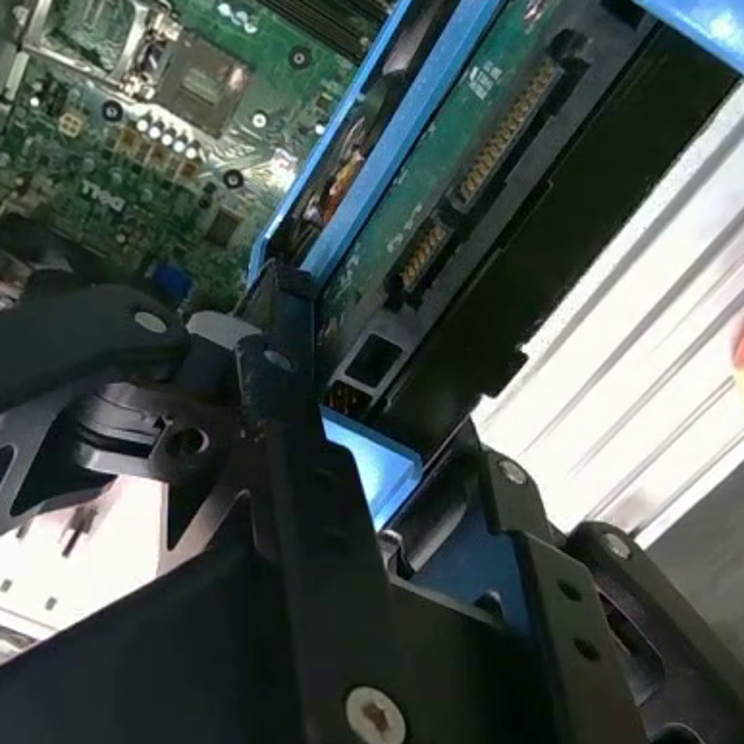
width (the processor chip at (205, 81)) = 4.2 cm
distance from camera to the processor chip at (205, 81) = 40.5 cm
